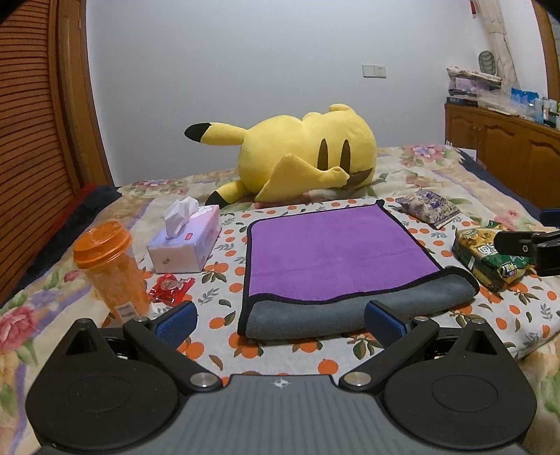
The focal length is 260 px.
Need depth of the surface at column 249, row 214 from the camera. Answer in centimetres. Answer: Approximately 59.3 centimetres.
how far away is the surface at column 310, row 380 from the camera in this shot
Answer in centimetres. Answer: Estimated at 6.0 centimetres.
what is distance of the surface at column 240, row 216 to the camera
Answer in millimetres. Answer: 582 millimetres or so.
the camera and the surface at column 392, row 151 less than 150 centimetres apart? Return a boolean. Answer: true
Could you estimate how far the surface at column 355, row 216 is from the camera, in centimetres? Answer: About 51.5 centimetres.
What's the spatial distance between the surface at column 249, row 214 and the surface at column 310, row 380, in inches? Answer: About 21.6 inches apart.
